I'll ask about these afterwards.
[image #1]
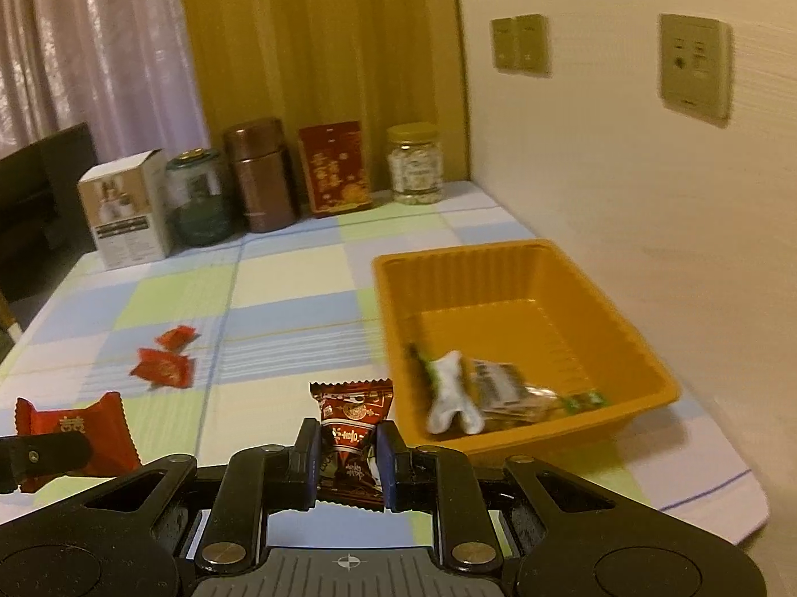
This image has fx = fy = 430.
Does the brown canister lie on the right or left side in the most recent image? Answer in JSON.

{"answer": "left"}

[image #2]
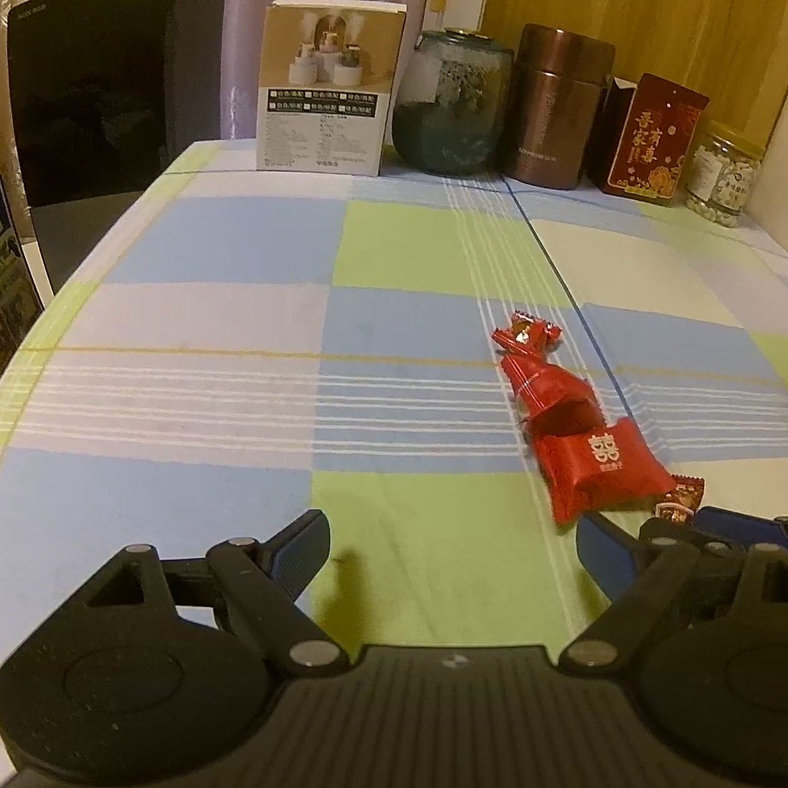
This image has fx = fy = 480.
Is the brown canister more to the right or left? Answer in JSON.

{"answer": "right"}

